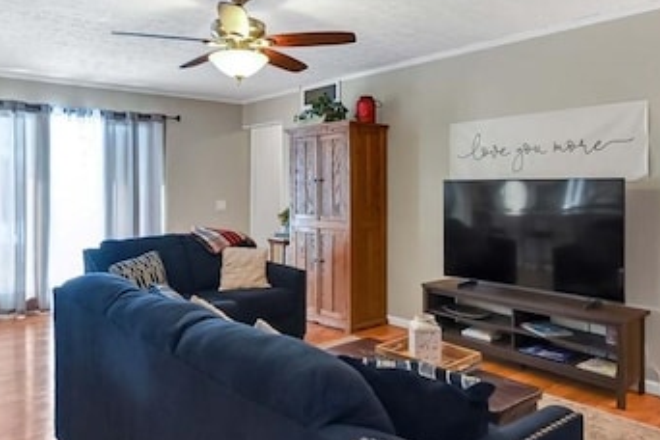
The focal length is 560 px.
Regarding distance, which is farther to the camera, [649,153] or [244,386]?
[649,153]

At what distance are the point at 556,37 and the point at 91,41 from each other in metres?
3.44

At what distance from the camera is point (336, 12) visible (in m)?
3.61

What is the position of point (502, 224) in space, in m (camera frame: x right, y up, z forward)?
(1.23, -0.02, 4.16)

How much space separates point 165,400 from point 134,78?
4598mm

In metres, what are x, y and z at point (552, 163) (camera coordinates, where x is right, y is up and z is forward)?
(1.57, 0.41, 4.12)

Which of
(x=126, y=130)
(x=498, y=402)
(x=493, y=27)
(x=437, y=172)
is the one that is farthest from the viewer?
(x=126, y=130)

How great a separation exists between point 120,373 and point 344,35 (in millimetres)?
2074

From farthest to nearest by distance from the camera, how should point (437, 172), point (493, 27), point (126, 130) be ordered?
point (126, 130) > point (437, 172) > point (493, 27)

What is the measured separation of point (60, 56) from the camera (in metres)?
4.65

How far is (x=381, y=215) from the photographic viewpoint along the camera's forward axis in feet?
17.5

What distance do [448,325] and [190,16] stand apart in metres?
2.98

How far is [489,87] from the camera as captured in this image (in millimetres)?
4505

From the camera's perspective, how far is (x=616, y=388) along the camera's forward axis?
354 centimetres

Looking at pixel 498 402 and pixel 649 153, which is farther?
pixel 649 153

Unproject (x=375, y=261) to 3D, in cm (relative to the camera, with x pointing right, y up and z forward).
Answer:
(40, -37, 528)

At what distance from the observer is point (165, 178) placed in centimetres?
637

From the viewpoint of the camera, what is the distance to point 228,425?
4.65 ft

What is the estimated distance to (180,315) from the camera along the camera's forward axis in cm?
175

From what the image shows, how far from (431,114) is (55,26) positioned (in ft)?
10.1

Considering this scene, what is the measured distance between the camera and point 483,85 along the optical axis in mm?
4541

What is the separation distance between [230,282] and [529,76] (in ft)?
8.94

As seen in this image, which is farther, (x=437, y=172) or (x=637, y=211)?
(x=437, y=172)
